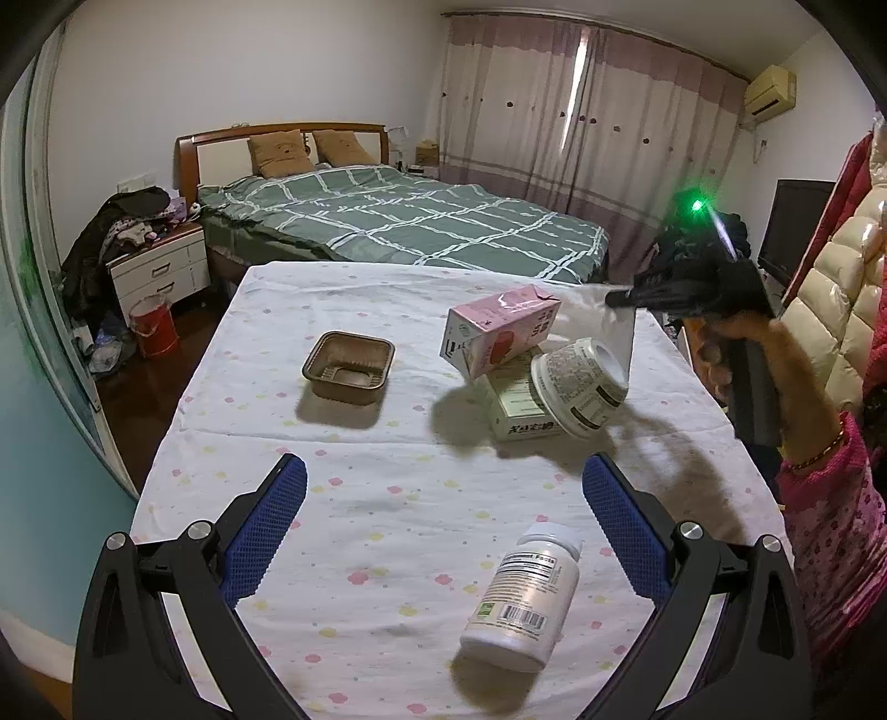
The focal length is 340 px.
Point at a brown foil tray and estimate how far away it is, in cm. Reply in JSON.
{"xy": [350, 368], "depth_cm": 32.1}
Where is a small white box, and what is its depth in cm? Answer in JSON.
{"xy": [521, 412], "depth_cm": 26.5}
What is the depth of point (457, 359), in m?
0.283
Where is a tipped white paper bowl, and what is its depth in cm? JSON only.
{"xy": [578, 382], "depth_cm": 25.7}
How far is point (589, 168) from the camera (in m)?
2.502
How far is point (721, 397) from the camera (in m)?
0.204
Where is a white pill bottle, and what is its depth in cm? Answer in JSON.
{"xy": [524, 596], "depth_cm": 13.6}
